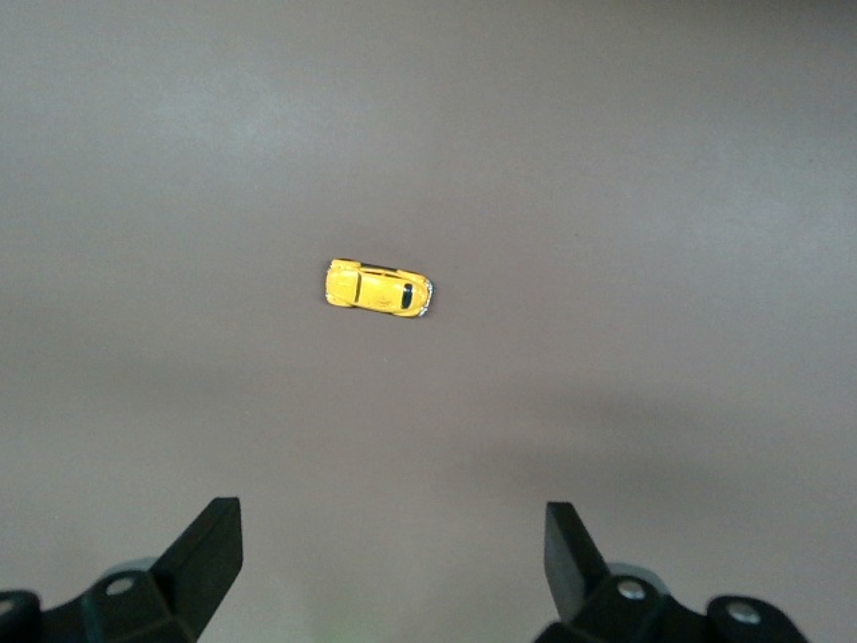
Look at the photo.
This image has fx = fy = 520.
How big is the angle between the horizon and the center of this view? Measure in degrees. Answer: 80
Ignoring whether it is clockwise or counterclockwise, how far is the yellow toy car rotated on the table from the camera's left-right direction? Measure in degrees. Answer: 11
